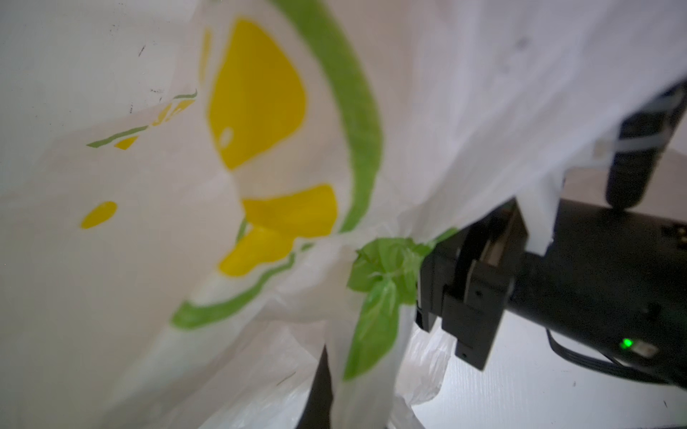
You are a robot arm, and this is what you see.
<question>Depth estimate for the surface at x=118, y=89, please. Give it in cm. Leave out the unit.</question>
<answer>24.8</answer>
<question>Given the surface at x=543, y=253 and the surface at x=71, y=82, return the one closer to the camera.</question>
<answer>surface at x=543, y=253</answer>
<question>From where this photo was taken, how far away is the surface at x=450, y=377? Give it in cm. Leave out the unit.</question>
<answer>26.2</answer>
